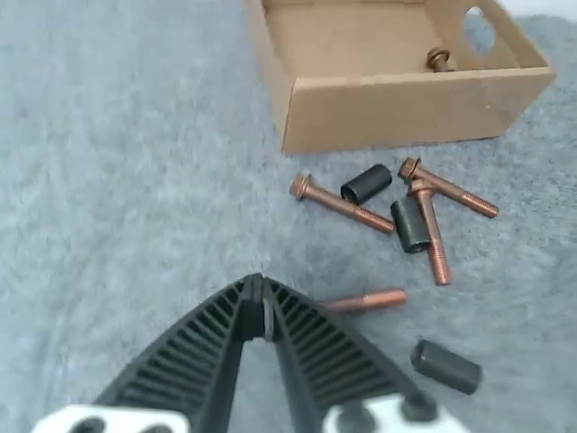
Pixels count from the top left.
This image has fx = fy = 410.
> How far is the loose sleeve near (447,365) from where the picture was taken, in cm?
about 22.4 centimetres
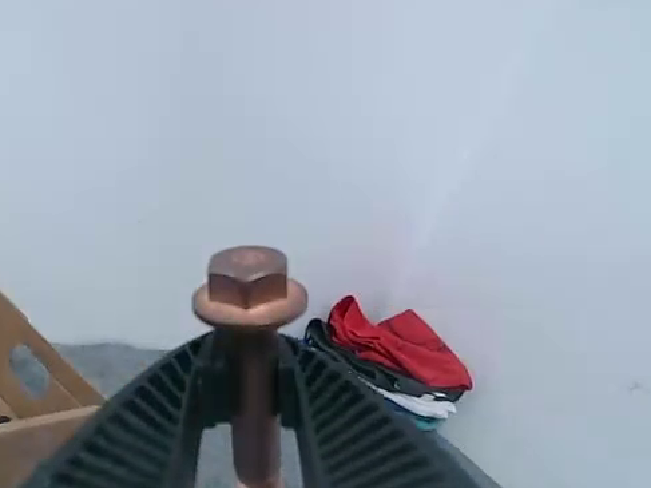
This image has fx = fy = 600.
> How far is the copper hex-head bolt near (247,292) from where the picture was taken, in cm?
about 11.0 centimetres
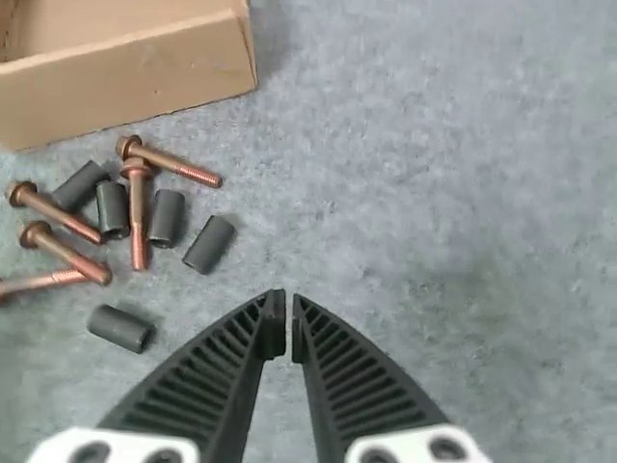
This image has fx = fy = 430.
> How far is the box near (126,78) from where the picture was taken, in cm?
about 27.9 centimetres
